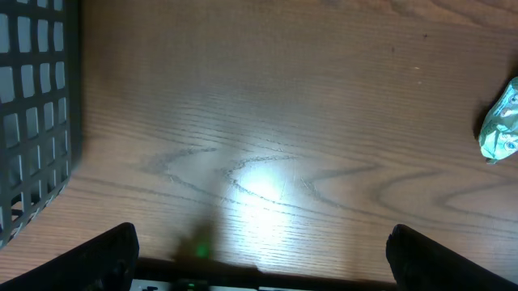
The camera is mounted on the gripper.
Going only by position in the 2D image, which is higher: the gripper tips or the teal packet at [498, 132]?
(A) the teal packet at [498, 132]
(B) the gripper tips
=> (A)
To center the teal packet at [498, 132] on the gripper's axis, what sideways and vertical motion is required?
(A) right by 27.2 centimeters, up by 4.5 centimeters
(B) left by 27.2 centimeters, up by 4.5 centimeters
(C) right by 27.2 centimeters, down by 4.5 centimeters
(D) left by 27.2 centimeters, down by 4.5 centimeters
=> (C)
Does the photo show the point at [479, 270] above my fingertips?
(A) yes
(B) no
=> (B)
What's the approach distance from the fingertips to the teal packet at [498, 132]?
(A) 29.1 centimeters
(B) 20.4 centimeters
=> (B)
